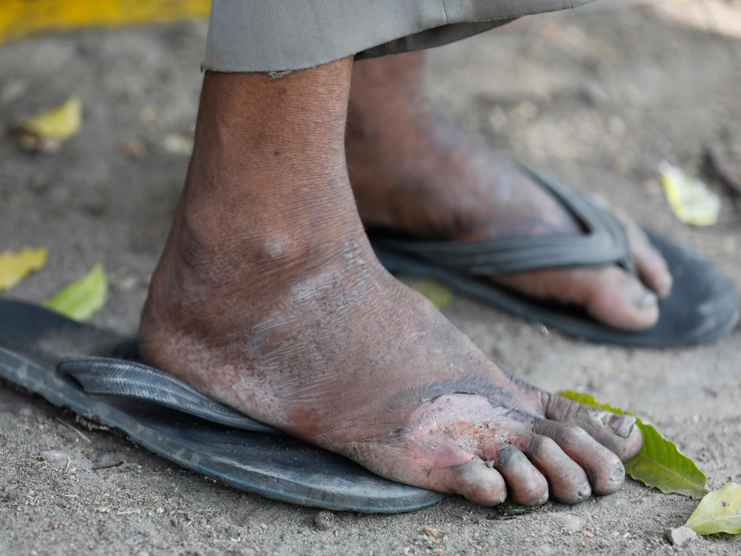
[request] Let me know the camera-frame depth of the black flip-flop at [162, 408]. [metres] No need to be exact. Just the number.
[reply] 0.60
